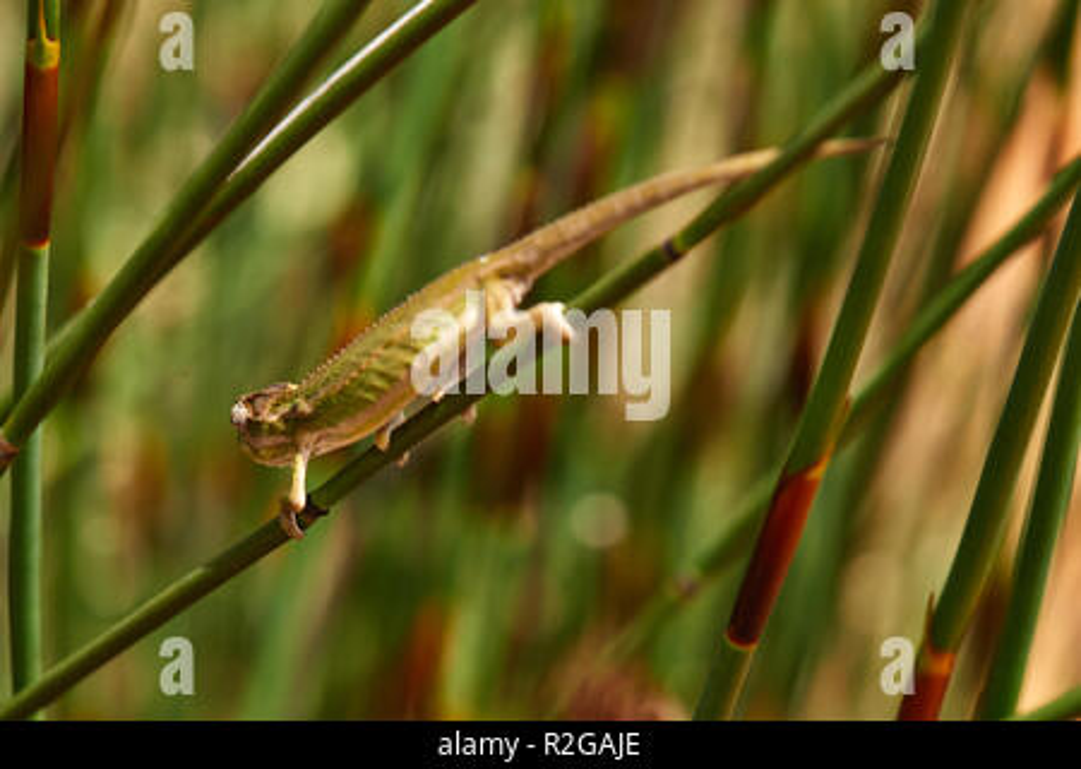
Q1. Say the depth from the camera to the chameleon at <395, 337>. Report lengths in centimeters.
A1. Approximately 36.2 cm.

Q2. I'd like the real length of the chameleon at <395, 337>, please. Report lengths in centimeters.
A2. Approximately 12.0 cm.

